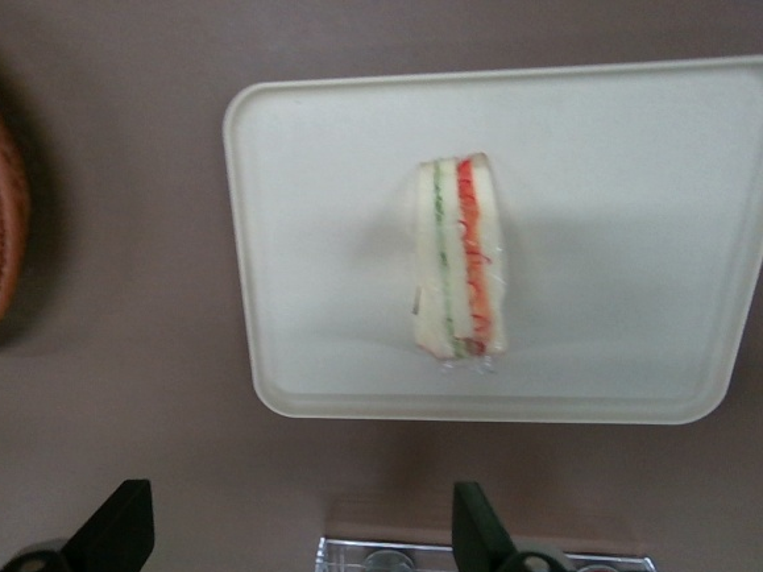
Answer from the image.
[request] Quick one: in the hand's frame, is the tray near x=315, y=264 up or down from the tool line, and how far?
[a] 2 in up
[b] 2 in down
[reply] [a]
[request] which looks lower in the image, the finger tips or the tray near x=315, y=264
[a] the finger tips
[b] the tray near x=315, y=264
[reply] [a]
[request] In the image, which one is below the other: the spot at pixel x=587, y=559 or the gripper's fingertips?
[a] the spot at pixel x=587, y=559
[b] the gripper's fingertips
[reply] [a]
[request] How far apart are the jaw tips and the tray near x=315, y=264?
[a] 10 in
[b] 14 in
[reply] [a]
